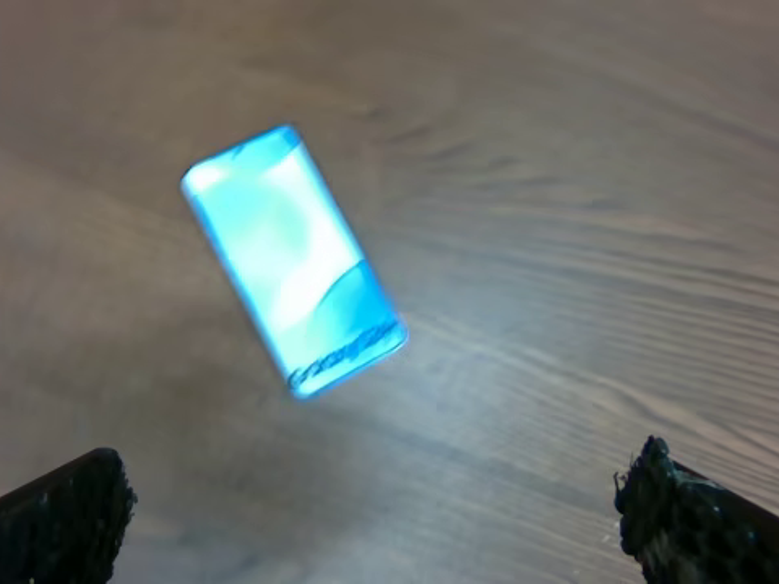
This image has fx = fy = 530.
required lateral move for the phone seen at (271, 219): left
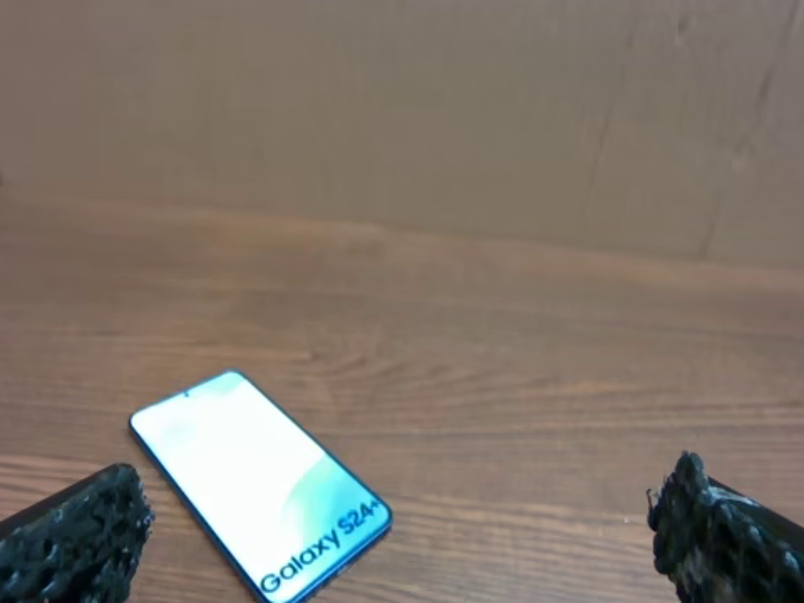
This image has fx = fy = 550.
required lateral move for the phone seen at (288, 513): left
